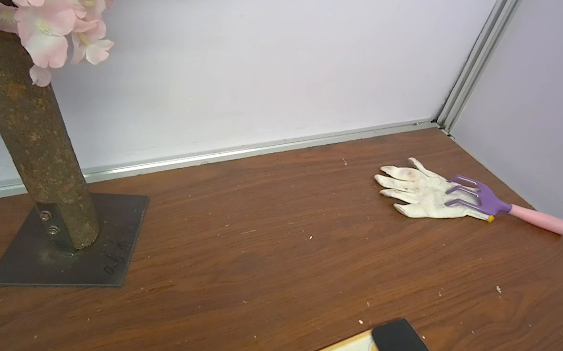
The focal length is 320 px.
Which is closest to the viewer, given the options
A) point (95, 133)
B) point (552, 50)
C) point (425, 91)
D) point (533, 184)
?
point (95, 133)

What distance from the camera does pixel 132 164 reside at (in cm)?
52.4

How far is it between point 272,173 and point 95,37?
330 millimetres

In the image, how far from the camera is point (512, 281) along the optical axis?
0.441 m

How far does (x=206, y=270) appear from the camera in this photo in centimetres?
39.9

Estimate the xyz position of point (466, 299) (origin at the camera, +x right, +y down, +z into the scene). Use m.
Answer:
(0.244, 0.154, 0.411)

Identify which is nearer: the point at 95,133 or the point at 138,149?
the point at 95,133

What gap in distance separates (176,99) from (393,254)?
0.385 meters

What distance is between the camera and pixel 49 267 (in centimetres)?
37.8

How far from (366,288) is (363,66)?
0.378 metres

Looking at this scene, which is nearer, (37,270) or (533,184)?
(37,270)

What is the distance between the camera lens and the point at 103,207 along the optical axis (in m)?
0.446

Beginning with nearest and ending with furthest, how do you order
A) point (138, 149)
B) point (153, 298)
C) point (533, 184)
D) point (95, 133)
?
point (153, 298), point (95, 133), point (138, 149), point (533, 184)

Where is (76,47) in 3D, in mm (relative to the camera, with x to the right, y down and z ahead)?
(-153, -89, 250)

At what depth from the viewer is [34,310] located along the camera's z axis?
0.345 m

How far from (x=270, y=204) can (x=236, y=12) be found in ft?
0.851

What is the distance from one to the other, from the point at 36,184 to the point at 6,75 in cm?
10.9

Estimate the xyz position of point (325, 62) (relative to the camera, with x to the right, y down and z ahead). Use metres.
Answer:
(0.076, -0.180, 0.560)

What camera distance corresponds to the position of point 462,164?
2.054 ft

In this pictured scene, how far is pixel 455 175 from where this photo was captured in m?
0.600

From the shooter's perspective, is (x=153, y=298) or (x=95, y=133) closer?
(x=153, y=298)

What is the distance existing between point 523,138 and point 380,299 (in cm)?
46.3

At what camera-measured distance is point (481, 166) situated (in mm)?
626
